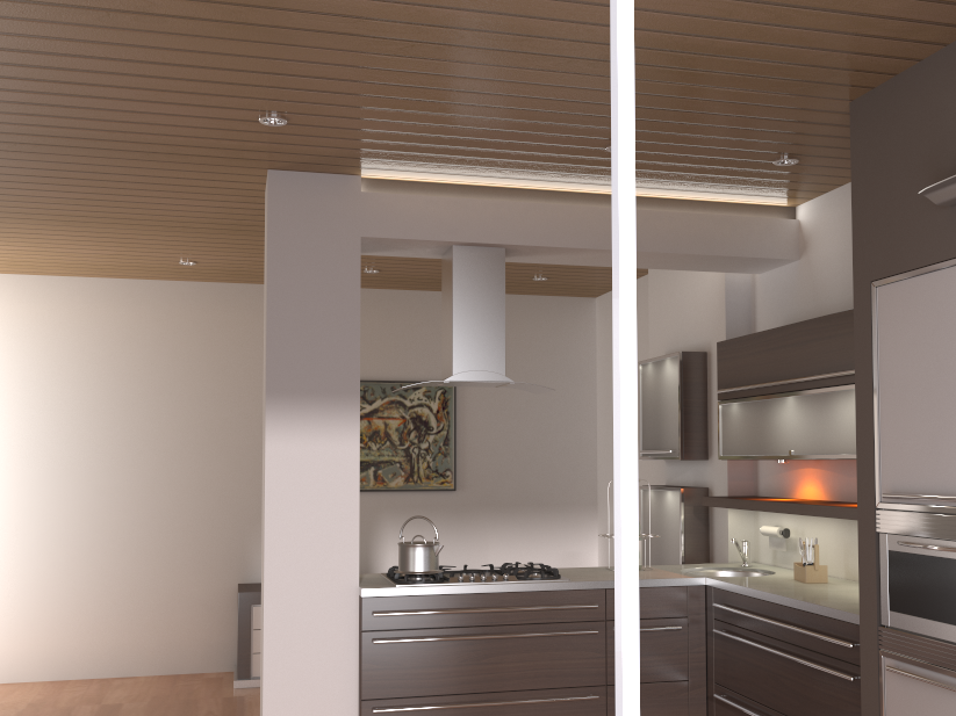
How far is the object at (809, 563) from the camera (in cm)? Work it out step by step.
Opposite edges: (810, 538), (810, 583)
Actual size ~ 20.3 cm
Apparent size = 583 - 538 = 45 px
Focal length ~ 1030 px
Depth = focal length * actual size / apparent size = 1030 * 20.3 / 45 = 464.6 cm
